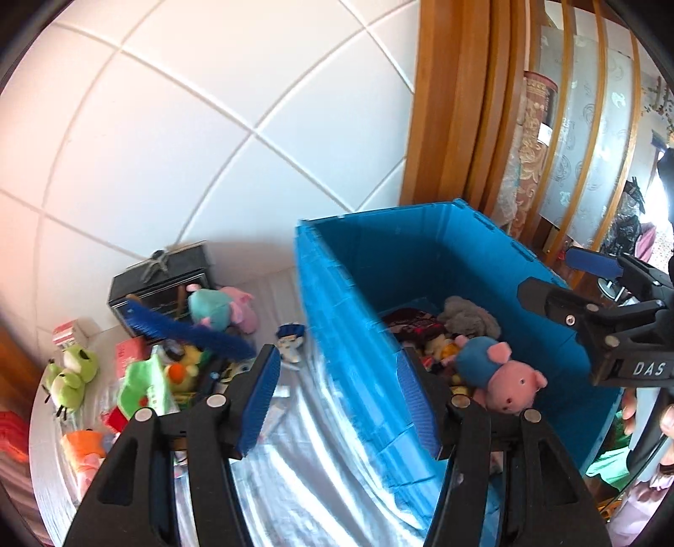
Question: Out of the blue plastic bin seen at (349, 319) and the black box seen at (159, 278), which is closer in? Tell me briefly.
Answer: the blue plastic bin

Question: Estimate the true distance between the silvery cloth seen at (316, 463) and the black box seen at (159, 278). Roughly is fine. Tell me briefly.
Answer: Estimated: 517 mm.

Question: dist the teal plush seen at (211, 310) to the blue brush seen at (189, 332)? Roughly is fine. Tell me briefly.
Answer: approx 69 mm

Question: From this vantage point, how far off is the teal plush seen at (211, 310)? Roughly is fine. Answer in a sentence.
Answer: I'd estimate 503 mm.

